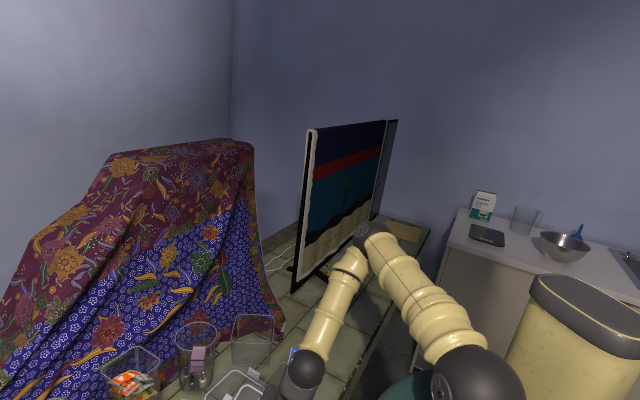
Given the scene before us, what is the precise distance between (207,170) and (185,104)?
63.74 inches

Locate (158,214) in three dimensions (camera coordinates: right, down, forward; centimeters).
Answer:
(-44.8, 4.0, 91.2)

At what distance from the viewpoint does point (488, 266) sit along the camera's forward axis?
161.4 centimetres

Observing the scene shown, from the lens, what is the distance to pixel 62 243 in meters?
0.76

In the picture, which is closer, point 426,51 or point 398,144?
point 426,51

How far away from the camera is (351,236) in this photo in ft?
5.99

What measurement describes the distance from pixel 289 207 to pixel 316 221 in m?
1.53

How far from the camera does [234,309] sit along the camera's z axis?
1251 mm

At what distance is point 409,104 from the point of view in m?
2.15

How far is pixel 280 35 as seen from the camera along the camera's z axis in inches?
96.58

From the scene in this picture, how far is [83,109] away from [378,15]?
1843mm

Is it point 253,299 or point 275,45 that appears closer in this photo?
point 253,299

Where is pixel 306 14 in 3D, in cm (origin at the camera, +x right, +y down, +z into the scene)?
(-9.5, -131.1, 232.1)

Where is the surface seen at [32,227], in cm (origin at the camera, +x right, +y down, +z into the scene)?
(-154.6, 14.8, 176.6)

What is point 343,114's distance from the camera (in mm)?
2378

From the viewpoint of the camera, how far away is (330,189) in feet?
4.45

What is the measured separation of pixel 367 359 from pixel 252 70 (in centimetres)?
227.8

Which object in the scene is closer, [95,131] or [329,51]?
[95,131]

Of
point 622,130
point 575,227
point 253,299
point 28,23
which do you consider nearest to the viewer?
point 253,299

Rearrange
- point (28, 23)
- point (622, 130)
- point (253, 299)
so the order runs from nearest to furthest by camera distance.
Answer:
point (253, 299)
point (28, 23)
point (622, 130)

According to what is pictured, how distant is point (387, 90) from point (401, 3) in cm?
51.2

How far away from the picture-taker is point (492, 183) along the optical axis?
204.0 centimetres

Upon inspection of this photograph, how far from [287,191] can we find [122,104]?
4.310 ft
